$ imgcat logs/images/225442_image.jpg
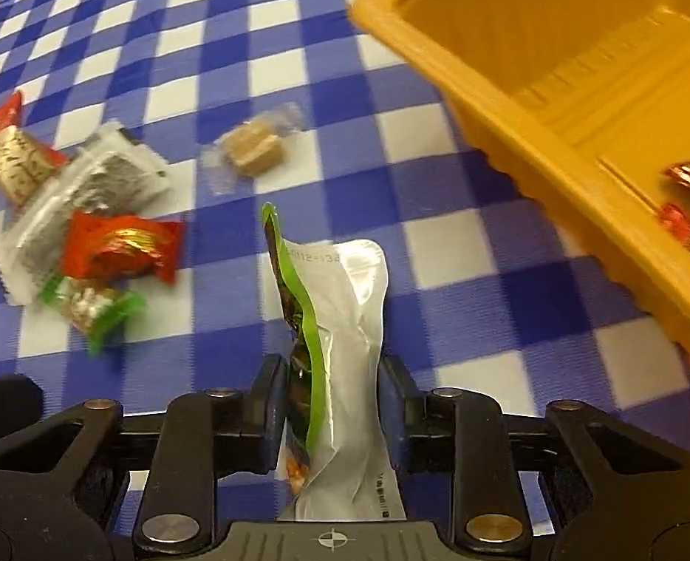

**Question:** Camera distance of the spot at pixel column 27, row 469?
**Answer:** Approximately 7 cm.

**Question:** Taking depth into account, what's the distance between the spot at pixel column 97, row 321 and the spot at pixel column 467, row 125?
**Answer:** 16 cm

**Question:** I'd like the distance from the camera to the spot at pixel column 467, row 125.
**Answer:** I'd say 20 cm.

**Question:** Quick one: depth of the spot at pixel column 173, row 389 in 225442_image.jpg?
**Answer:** It's roughly 19 cm from the lens.

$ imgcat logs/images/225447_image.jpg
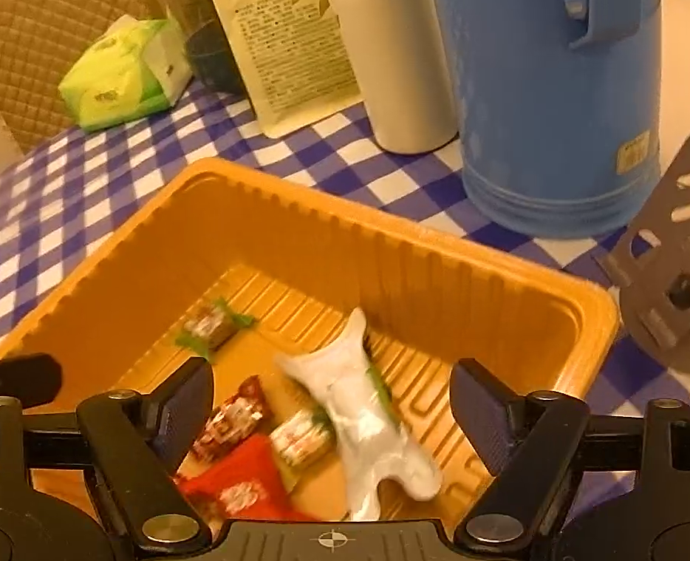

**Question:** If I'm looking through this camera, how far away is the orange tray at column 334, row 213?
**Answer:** 28 cm, roughly.

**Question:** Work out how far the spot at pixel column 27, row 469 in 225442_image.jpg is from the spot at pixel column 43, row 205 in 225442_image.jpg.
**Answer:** roughly 17 cm

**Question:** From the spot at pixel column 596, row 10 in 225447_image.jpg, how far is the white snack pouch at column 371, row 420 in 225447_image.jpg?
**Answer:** Around 20 cm, point to point.

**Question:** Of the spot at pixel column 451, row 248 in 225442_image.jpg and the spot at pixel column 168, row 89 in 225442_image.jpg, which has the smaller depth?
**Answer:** The spot at pixel column 451, row 248 in 225442_image.jpg is nearer the lens.

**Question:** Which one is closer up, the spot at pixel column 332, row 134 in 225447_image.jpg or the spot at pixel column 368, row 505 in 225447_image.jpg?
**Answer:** Should be the spot at pixel column 368, row 505 in 225447_image.jpg.

